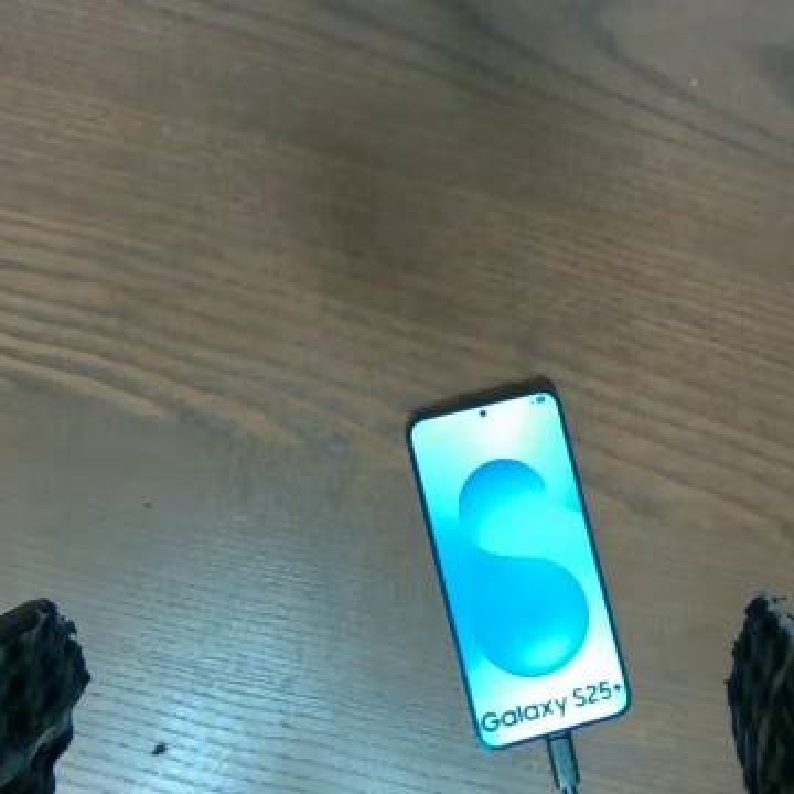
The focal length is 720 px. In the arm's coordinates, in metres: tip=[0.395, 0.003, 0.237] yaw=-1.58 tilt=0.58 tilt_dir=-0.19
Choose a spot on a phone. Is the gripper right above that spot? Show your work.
Phone: pixel (490, 453)
Spot straight below the gripper: (347, 528)
Error right in the image ≈ 0.066 m
Error up in the image ≈ 0.036 m
Image right, in the arm's axes = (cos(yaw), sin(yaw)) = (cos(-1.58), sin(-1.58)) = (-0.009, -1.000)
Image up, in the arm's axes = (-sin(yaw), cos(yaw)) = (1.000, -0.009)
Move = error right × image right + error up × image up = 0.066 × (-0.009, -1.000) + 0.036 × (1.000, -0.009) = (0.035, -0.066) m
New position = tip + move = (0.395, 0.003) + (0.035, -0.066) = (0.430, -0.063) m
Distance to move = √(0.035² + (-0.066)²) = 0.075 m
Lined up (within 0.02 m)? 0.075 ≥ 0.02, so no
